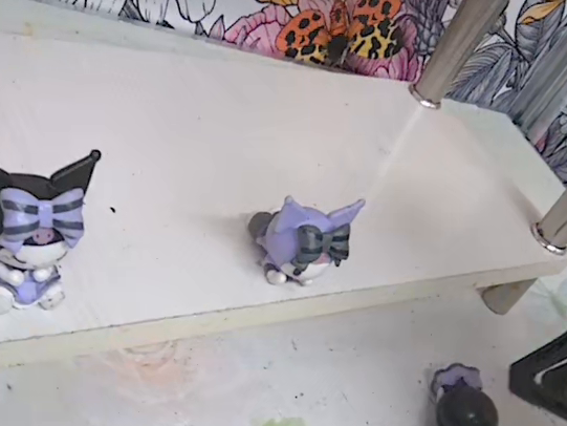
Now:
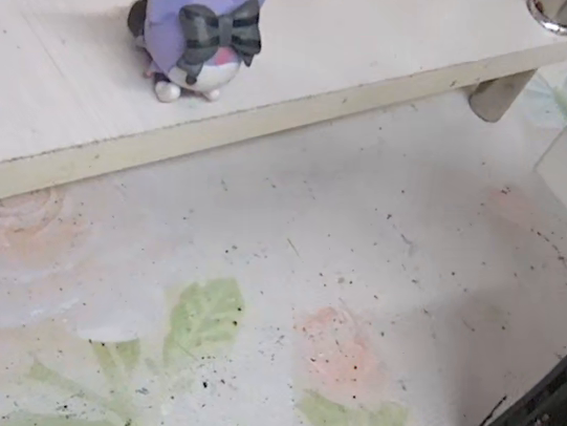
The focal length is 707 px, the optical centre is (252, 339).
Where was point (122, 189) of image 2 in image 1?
[219, 341]
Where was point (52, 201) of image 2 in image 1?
[170, 346]
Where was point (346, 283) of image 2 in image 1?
out of view
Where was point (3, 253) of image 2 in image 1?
[135, 381]
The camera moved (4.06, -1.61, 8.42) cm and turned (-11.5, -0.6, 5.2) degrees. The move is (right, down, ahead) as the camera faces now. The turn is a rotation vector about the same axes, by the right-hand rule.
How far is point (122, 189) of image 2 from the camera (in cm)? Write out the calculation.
Match in image 1: (219, 341)
Lens distortion: small, but non-square pixels can throw off triangulation
Depth by eye ≈ 31.8 cm
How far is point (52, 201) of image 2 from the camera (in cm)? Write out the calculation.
Match in image 1: (170, 346)
Lens distortion: small, but non-square pixels can throw off triangulation
Depth by eye ≈ 30.0 cm
